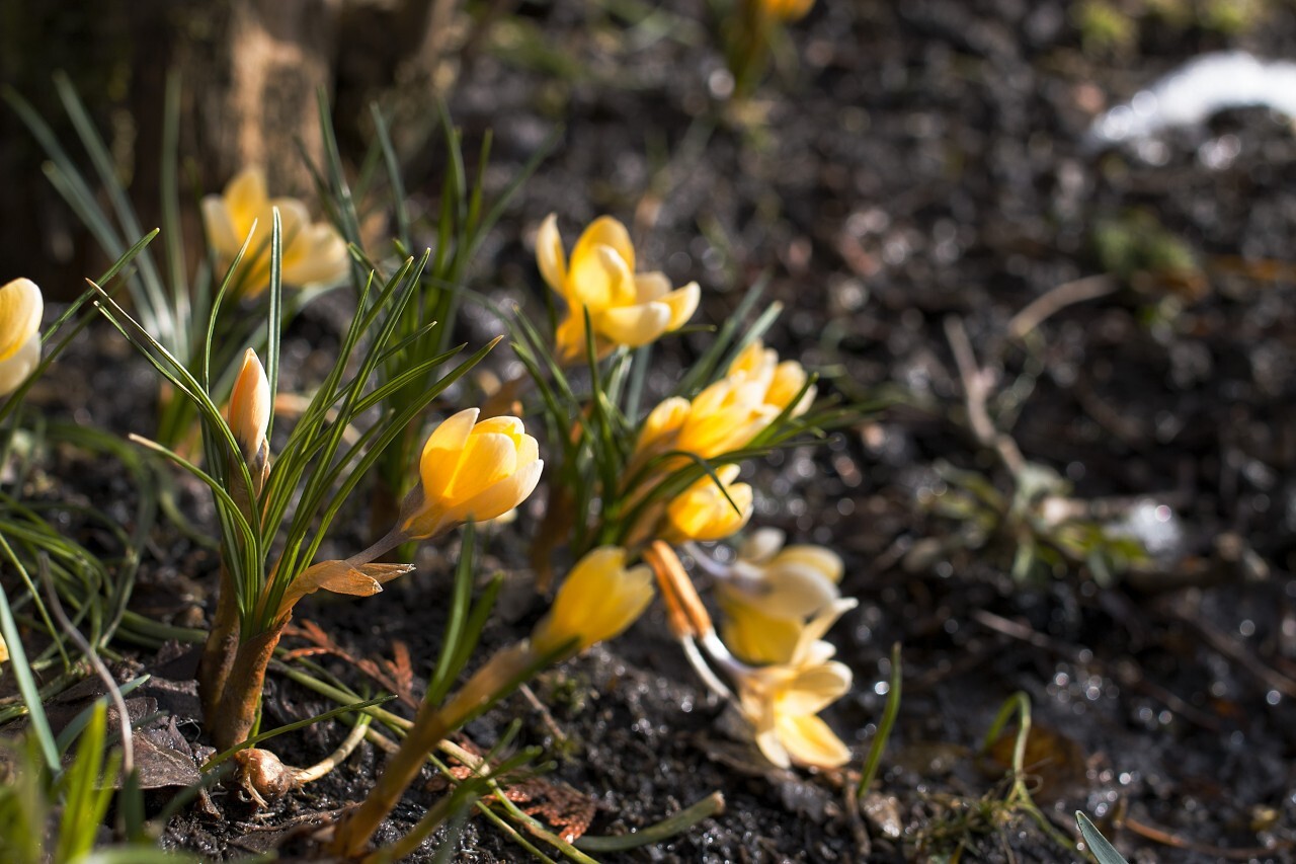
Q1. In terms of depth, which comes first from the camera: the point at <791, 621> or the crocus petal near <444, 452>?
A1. crocus petal near <444, 452>

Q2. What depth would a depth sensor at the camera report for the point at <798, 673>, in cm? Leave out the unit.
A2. 47.3

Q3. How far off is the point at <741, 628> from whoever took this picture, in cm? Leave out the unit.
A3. 48.3

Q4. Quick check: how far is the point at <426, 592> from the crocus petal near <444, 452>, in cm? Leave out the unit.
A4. 14.8

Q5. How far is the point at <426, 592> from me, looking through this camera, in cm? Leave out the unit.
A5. 52.7

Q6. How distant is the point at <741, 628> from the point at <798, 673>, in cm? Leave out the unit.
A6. 2.1

